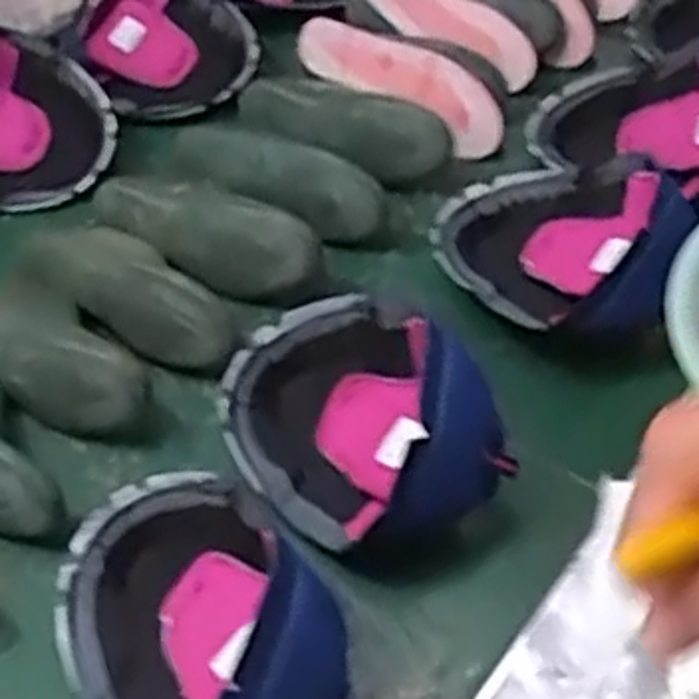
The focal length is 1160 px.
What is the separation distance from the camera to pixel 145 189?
95.4 centimetres

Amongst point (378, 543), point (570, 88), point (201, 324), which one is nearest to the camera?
point (378, 543)

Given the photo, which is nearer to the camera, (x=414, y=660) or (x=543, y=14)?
(x=414, y=660)

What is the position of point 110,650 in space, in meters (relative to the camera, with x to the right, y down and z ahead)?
(-0.148, 0.186, 0.726)

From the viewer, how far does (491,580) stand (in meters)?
0.76

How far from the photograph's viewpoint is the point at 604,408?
83.5 cm

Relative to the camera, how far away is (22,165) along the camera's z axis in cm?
106.7

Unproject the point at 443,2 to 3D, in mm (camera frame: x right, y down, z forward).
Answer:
(94, -345, 1141)

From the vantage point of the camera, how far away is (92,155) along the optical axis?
1.05 m

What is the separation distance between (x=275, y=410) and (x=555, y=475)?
0.672ft

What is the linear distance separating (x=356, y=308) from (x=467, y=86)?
0.32m

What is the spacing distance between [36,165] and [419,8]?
403 millimetres

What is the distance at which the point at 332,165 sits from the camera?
975mm

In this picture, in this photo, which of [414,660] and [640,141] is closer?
[414,660]

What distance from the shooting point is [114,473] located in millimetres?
829

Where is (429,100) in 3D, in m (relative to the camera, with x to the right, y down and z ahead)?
(0.074, -0.230, 1.065)

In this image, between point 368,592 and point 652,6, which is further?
point 652,6

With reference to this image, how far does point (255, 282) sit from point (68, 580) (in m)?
0.28

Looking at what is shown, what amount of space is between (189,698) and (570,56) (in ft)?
2.39

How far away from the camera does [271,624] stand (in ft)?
2.09

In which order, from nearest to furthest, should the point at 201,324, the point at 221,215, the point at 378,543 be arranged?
1. the point at 378,543
2. the point at 201,324
3. the point at 221,215

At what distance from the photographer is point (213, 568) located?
72.3 cm

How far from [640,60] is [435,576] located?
590 millimetres
